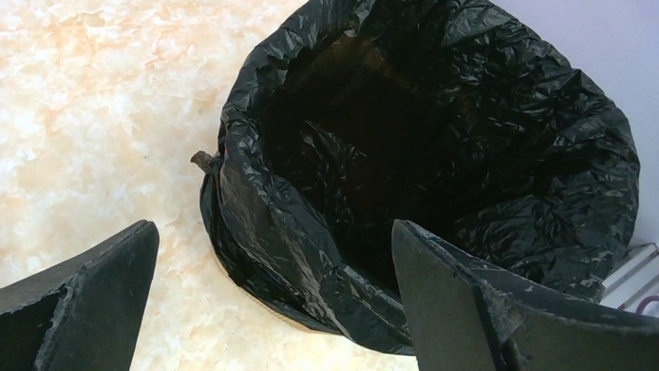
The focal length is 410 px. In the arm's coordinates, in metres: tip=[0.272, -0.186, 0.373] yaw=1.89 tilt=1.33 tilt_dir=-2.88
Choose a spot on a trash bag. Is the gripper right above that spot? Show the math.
Trash bag: at (410, 113)
Where the gripper would land: (194, 328)
Gap right in the picture ≈ 0.183 m
Gap up in the picture ≈ 0.191 m
Picture right, in the arm's axes = (cos(yaw), sin(yaw)) = (cos(1.89), sin(1.89)) = (-0.314, 0.949)
Picture up, in the arm's axes = (-sin(yaw), cos(yaw)) = (-0.949, -0.314)
Move = gap right × picture right + gap up × picture up = 0.183 × (-0.314, 0.949) + 0.191 × (-0.949, -0.314) = (-0.239, 0.114) m
Goal = tip + move = (0.272, -0.186) + (-0.239, 0.114) = (0.033, -0.072) m
Distance to move = √((-0.239)² + 0.114²) = 0.265 m
Lined up (within 0.02 m)? 0.265 ≥ 0.02, so no
